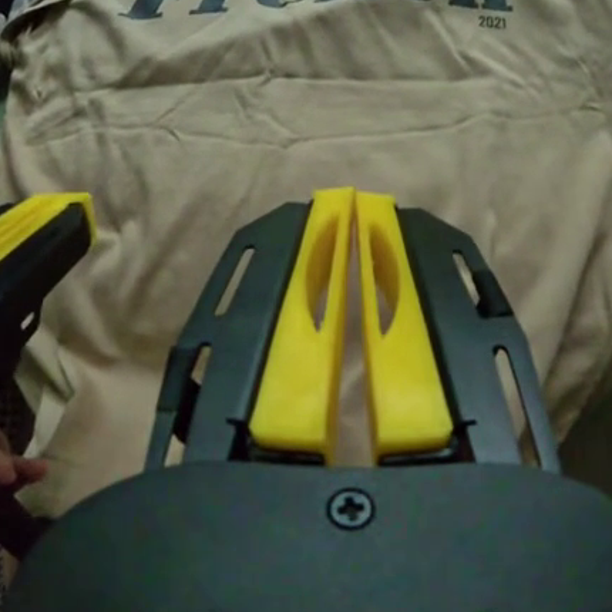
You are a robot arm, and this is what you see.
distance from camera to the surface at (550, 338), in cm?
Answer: 21.7 centimetres.
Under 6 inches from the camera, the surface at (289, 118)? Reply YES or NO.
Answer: NO
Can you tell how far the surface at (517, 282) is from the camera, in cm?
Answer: Roughly 23.2 centimetres.
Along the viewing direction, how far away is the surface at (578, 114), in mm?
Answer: Around 229 millimetres.
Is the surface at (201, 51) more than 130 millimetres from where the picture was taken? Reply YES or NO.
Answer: YES
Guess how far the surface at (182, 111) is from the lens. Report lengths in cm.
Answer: Somewhere near 28.9 centimetres.
